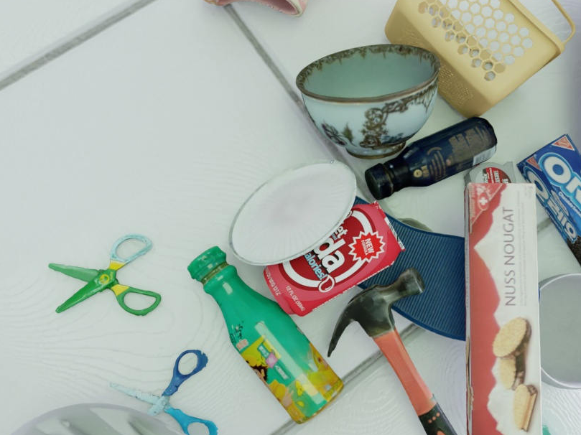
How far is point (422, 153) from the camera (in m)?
0.754
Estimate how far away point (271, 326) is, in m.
0.682
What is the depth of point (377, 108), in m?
0.703
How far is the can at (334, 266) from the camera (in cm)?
70.6
